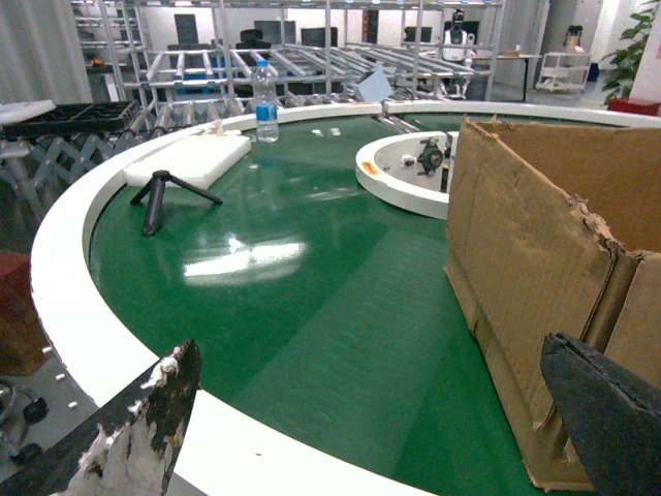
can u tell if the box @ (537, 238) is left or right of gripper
right

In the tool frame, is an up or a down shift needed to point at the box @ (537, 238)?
down

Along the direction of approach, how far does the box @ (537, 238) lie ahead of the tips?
0.182m

